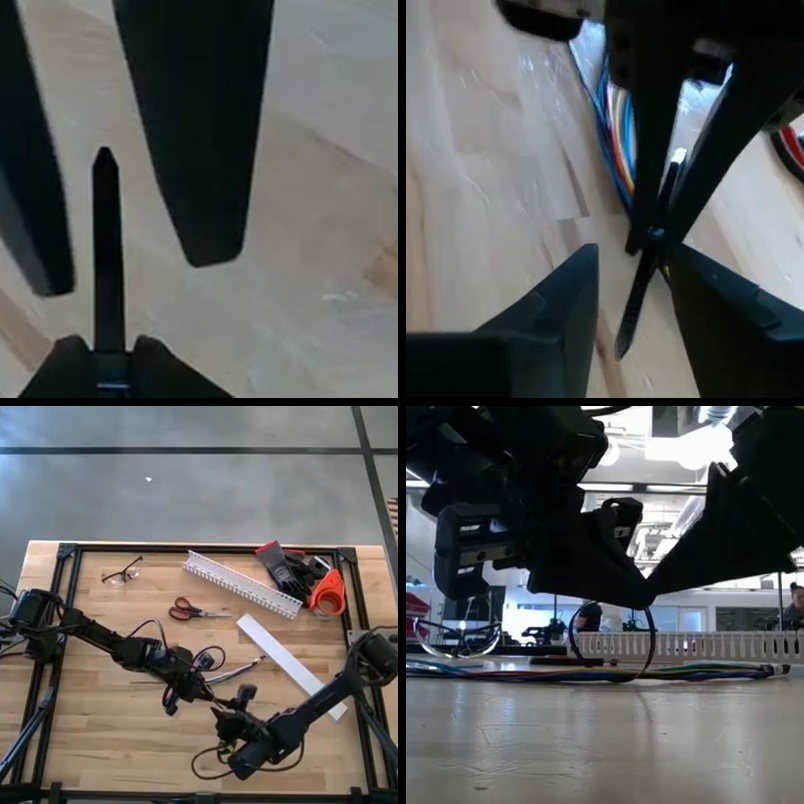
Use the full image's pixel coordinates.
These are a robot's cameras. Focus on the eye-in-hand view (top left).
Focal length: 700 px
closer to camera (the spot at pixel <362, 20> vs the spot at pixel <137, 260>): spot at pixel <137, 260>
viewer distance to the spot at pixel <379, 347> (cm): 16.4
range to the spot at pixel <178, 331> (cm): 17.3
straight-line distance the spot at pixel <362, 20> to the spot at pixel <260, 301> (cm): 9.5
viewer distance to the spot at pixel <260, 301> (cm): 17.4
